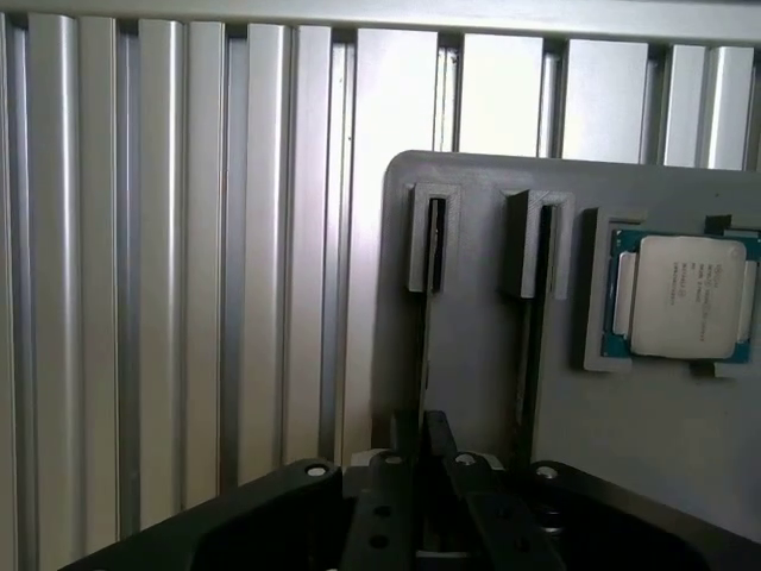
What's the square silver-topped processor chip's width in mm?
40
